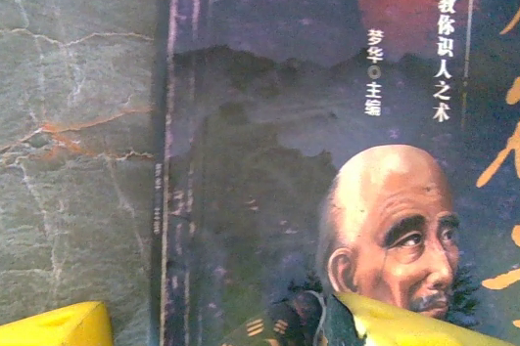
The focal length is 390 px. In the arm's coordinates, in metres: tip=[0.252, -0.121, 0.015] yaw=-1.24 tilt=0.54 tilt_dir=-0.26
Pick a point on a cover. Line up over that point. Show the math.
Cover: at (344, 88)
Spot straight below the gripper: (221, 314)
Gap right in the picture ~ 0.030 m
Gap up in the picture ~ 0.054 m
Picture right, in the arm's axes = (cos(yaw), sin(yaw)) = (cos(-1.24), sin(-1.24)) = (0.325, -0.946)
Picture up, in the arm's axes = (-sin(yaw), cos(yaw)) = (0.946, 0.325)
Move = gap right * picture right + gap up * picture up = 0.030 * (0.325, -0.946) + 0.054 * (0.946, 0.325) = (0.061, -0.011) m
Target = tip + move = (0.252, -0.121) + (0.061, -0.011) = (0.313, -0.132) m
Length of the move = sqrt(0.061**2 + (-0.011)**2) = 0.062 m
Lined up before moving (within 0.02 m)? 0.062 >= 0.02, so no
